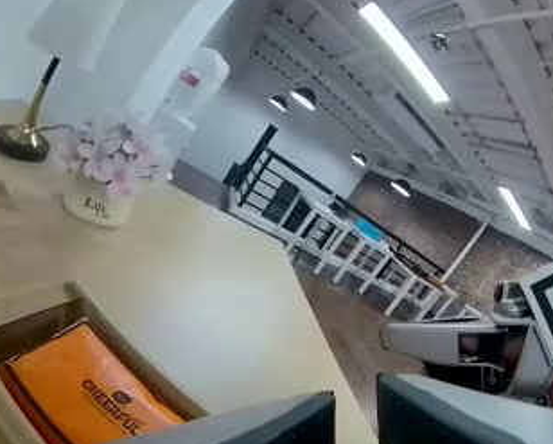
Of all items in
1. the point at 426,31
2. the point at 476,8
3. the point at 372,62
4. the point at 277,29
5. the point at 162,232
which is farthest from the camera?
the point at 277,29

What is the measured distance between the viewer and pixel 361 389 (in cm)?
168.1

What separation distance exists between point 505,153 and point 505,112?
88.1 cm

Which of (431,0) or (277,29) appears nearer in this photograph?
(431,0)

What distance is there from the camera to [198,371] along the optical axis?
0.33 metres

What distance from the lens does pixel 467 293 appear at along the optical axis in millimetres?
3668

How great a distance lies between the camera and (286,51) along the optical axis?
4.84 meters

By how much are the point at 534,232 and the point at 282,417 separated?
5.31 m

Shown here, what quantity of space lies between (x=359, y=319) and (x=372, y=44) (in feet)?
11.03

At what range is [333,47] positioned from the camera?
397.3 cm

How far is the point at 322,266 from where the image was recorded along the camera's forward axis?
3.67m

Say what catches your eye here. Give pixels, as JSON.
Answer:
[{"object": "pack", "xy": [85, 394]}]

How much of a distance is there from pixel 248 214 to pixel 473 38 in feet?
10.92

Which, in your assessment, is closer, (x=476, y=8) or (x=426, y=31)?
(x=476, y=8)

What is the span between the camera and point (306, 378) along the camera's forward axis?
0.41 meters

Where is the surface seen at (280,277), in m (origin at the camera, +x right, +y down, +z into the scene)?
(0.009, 0.151, 0.736)

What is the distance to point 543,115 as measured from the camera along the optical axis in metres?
1.64

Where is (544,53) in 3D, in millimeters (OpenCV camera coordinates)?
(2045, -1504, 1340)
